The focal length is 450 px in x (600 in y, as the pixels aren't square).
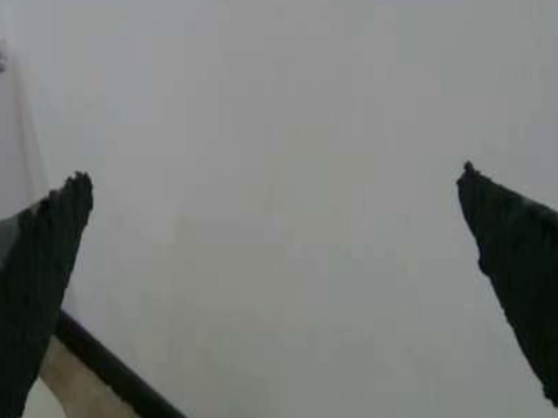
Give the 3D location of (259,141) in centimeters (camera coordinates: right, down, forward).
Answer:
(-2.0, -5.0, 44.8)

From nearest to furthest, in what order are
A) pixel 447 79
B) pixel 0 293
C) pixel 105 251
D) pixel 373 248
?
pixel 0 293 → pixel 447 79 → pixel 373 248 → pixel 105 251

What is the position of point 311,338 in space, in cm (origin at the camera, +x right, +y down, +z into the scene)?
(3.2, 9.8, 46.9)

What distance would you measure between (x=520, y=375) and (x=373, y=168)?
0.157 metres

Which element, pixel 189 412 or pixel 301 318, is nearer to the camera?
pixel 301 318

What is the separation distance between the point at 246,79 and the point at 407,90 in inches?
6.22

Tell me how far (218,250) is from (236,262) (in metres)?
0.027

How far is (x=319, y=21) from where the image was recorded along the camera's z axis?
0.378 m

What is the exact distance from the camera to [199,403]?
624mm

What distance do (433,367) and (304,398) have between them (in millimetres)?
155

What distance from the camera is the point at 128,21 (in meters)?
0.523

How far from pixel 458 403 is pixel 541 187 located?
153 millimetres

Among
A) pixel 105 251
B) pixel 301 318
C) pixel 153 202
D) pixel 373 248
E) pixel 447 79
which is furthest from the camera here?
pixel 105 251

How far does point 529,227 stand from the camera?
102 millimetres

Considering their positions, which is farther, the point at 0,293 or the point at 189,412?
the point at 189,412

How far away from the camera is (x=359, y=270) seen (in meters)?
0.415

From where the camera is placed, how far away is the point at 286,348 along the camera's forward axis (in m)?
0.496

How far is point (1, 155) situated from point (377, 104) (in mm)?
658

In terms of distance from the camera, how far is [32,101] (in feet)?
2.342

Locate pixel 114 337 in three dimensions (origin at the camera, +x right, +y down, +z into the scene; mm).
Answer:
(-269, 158, 727)

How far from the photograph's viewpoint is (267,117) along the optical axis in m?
0.435

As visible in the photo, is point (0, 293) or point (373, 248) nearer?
point (0, 293)

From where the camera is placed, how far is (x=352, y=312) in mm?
431
